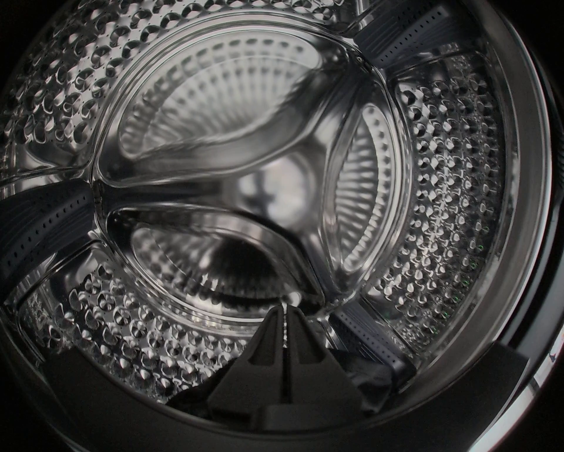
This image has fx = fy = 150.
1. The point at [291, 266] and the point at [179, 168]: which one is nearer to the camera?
The point at [179, 168].
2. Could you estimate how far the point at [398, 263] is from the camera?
~229 mm.
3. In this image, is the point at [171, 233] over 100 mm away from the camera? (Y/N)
Y.
